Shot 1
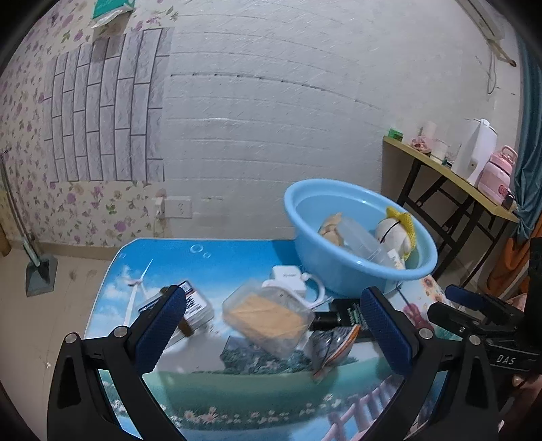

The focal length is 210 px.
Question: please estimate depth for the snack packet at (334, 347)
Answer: Approx. 17.7cm

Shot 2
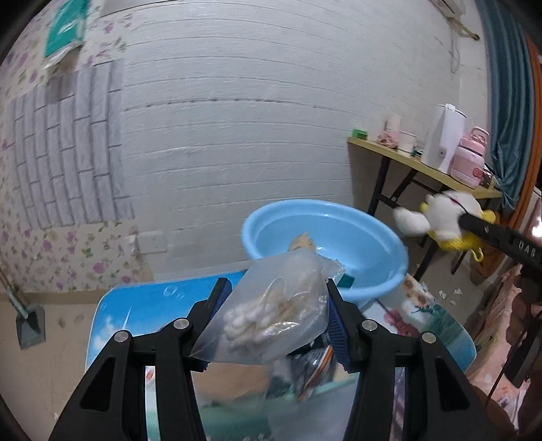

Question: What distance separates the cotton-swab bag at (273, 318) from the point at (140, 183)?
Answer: Approx. 74.5cm

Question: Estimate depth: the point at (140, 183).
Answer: Approx. 64.1cm

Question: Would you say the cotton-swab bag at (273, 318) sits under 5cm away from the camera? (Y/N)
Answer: N

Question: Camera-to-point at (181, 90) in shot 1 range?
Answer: Approx. 53.2cm

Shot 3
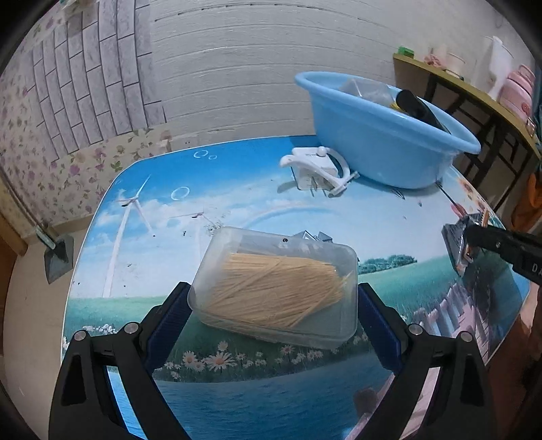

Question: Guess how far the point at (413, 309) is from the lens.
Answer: Approx. 12.1cm

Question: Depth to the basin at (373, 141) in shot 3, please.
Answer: Approx. 16.8cm

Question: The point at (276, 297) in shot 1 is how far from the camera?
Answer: Approx. 23.0cm

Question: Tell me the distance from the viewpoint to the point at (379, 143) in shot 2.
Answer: Approx. 79.4cm

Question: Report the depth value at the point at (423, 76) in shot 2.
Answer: Approx. 78.6cm

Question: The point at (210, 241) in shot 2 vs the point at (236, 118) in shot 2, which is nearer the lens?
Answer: The point at (236, 118) in shot 2

